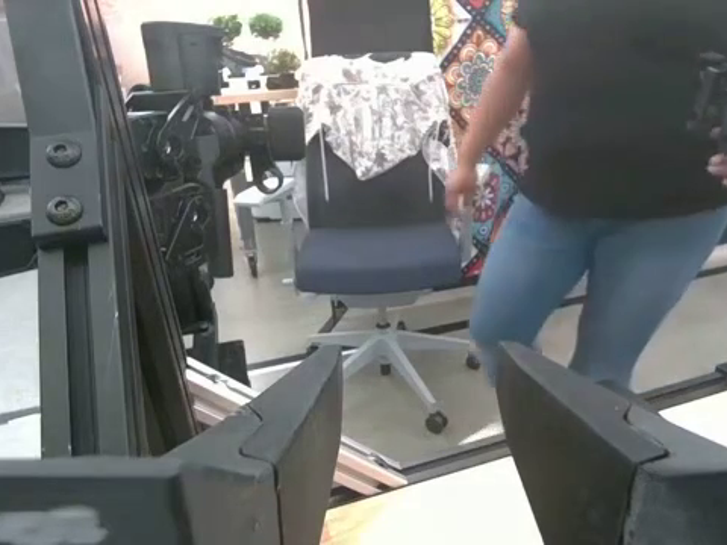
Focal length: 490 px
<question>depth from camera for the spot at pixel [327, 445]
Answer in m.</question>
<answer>The spot at pixel [327, 445] is at a depth of 0.09m.</answer>
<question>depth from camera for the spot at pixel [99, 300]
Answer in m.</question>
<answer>The spot at pixel [99, 300] is at a depth of 0.16m.</answer>
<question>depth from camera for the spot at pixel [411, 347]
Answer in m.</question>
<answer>The spot at pixel [411, 347] is at a depth of 1.67m.</answer>
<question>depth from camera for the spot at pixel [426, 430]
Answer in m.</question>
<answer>The spot at pixel [426, 430] is at a depth of 1.39m.</answer>
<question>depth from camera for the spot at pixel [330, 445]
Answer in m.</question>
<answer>The spot at pixel [330, 445] is at a depth of 0.09m.</answer>
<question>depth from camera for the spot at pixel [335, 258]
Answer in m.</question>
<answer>The spot at pixel [335, 258] is at a depth of 1.36m.</answer>
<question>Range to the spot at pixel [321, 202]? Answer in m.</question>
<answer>The depth of the spot at pixel [321, 202] is 1.56m.</answer>
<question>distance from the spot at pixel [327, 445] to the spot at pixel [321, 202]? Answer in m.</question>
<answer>The distance of the spot at pixel [327, 445] from the spot at pixel [321, 202] is about 1.51m.</answer>
